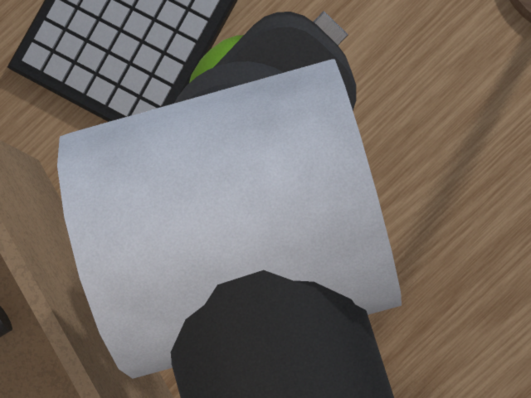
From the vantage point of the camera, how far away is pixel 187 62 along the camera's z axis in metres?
0.876

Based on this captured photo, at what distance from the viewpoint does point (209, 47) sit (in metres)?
0.881

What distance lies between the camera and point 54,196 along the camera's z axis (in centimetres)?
86.7

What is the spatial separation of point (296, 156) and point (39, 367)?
21.58 inches

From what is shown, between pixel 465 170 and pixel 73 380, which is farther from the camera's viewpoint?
pixel 465 170

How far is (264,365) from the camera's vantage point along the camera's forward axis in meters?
0.368

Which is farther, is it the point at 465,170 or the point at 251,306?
the point at 465,170

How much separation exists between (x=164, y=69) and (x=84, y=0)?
8.2 cm

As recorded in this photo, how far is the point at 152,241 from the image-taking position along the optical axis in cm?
37.2

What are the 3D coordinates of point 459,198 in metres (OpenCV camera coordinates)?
(0.144, 0.000, 0.865)

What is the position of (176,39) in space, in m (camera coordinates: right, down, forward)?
(-0.067, -0.120, 0.875)

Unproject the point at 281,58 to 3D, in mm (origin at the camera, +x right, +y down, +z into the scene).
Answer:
(7, -65, 537)

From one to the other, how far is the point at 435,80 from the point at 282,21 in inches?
13.85

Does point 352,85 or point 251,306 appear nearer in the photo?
point 251,306

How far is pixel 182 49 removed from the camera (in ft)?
2.868

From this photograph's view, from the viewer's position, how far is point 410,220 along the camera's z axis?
86.6 centimetres

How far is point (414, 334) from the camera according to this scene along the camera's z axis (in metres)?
0.857

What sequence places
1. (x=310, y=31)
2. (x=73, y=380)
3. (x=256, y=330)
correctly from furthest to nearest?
(x=73, y=380), (x=310, y=31), (x=256, y=330)

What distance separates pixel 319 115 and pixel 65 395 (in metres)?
0.545

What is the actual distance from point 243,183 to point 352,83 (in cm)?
18.1

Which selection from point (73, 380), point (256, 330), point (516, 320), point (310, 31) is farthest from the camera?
point (516, 320)

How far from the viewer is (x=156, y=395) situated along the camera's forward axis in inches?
31.66

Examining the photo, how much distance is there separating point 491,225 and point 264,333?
0.519m
